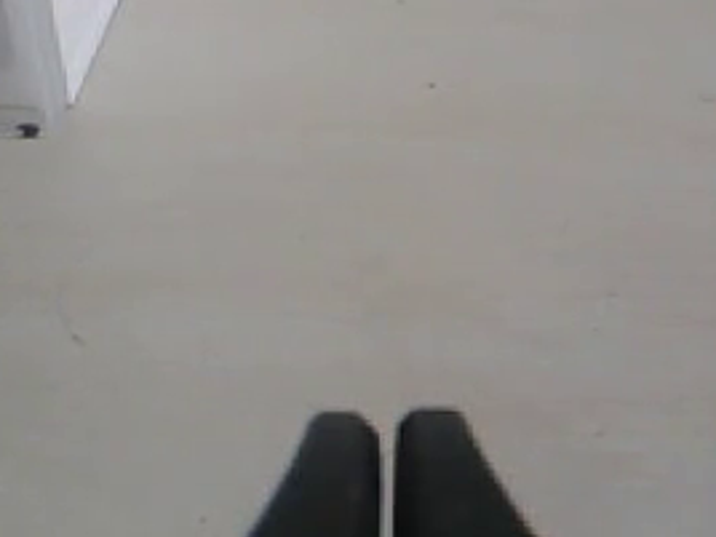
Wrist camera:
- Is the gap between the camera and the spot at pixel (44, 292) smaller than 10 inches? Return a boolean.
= False
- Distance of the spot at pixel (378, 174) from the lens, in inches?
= 17.8
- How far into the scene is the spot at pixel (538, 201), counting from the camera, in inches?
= 17.2
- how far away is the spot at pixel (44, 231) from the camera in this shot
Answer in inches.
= 17.2
